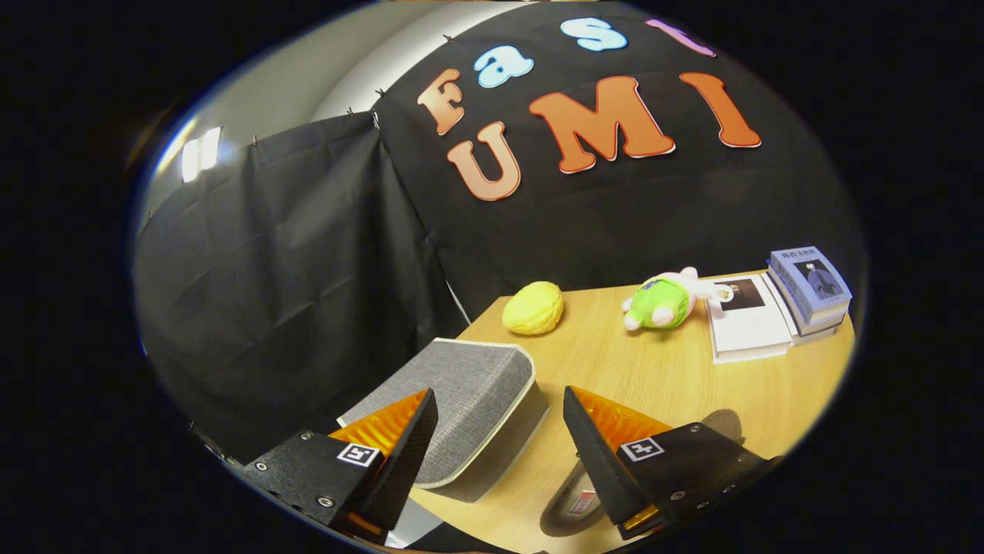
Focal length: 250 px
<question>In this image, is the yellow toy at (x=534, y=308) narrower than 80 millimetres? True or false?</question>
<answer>false</answer>
